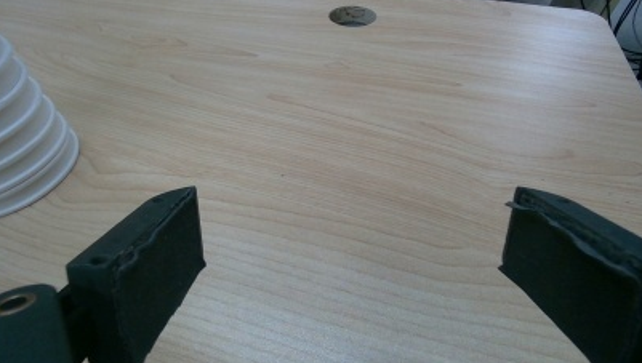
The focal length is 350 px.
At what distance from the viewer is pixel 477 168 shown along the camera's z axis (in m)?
0.217

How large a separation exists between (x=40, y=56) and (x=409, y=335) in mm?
379

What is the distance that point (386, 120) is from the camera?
24.7 cm

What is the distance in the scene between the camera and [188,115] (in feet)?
0.830

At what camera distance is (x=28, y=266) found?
17.5cm

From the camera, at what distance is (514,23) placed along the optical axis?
0.345 m

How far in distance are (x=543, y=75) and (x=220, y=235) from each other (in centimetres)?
28.2

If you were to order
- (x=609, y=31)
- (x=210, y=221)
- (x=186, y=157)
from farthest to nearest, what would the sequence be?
(x=609, y=31) > (x=186, y=157) > (x=210, y=221)

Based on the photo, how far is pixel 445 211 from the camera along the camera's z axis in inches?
7.68

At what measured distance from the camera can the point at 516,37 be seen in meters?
0.325

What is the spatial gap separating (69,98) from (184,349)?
229 mm

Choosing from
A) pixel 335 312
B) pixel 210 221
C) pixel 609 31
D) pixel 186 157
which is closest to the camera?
pixel 335 312

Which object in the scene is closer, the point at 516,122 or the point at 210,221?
the point at 210,221

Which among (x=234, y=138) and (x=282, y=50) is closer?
(x=234, y=138)

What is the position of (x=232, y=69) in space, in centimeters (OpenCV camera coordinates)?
(-7.5, -9.5, 29.3)

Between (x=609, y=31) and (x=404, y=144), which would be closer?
(x=404, y=144)

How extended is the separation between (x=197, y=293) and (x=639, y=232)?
231 mm

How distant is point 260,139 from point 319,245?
91 mm

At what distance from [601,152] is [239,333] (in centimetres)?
24.5

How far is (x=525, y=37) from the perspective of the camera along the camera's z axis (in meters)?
0.325

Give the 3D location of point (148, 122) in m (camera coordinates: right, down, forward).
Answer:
(-0.124, -0.043, 0.249)

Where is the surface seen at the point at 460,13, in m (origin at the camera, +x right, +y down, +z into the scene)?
(0.146, -0.176, 0.361)

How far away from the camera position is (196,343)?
0.151 m
